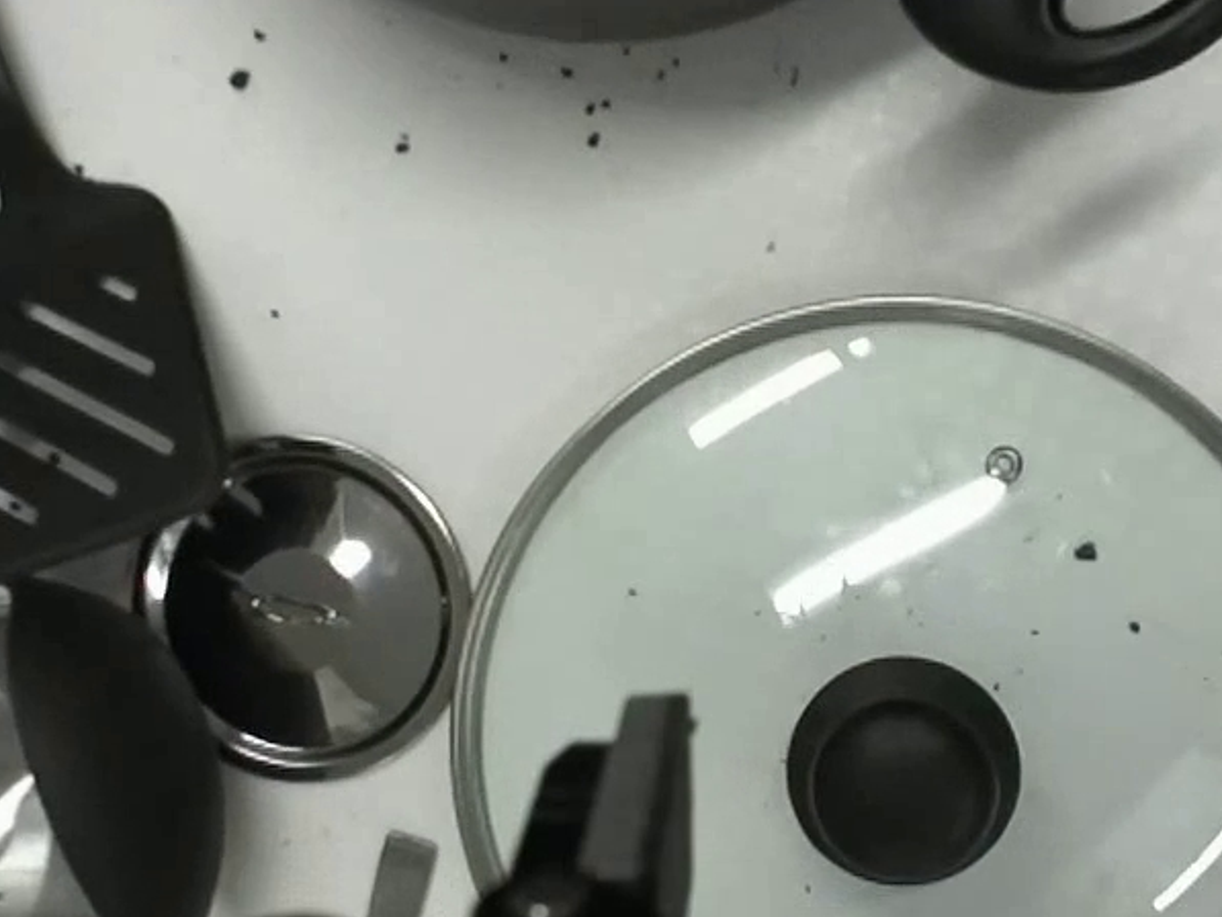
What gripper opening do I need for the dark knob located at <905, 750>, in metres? 0.06 metres
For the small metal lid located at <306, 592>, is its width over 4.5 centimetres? yes
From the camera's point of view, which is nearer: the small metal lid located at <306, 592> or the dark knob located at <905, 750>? the dark knob
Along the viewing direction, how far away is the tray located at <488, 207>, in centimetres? 43 centimetres
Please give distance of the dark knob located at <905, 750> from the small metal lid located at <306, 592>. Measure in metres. 0.19 metres
